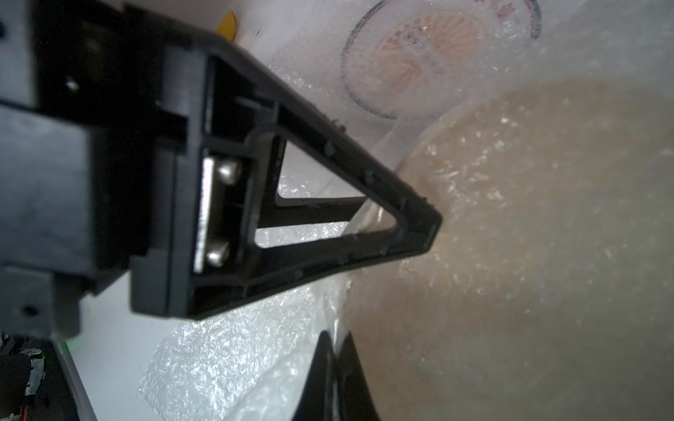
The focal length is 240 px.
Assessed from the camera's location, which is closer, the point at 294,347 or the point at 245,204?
the point at 245,204

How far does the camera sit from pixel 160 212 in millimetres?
57

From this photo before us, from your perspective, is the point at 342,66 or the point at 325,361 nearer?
the point at 325,361

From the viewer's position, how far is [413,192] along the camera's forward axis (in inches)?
3.02

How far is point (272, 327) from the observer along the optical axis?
208mm

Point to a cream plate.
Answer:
(547, 236)

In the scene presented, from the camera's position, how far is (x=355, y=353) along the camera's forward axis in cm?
7.9

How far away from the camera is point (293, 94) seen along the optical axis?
5.9 centimetres

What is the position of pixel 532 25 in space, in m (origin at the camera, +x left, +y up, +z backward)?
(-0.168, 0.145, -0.200)

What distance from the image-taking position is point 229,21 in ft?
1.259

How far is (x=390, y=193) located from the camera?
0.077 metres

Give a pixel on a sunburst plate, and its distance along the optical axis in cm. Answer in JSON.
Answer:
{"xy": [431, 54], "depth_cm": 23.8}

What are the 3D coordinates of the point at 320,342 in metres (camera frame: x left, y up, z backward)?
(0.005, -0.045, -0.085)

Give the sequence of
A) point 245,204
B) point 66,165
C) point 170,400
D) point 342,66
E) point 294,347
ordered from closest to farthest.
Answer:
point 66,165 < point 245,204 < point 294,347 < point 170,400 < point 342,66

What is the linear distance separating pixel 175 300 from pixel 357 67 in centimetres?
27.5

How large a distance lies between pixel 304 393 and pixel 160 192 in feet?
0.201

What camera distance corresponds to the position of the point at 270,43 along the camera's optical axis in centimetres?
35.7

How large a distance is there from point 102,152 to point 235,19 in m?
0.478
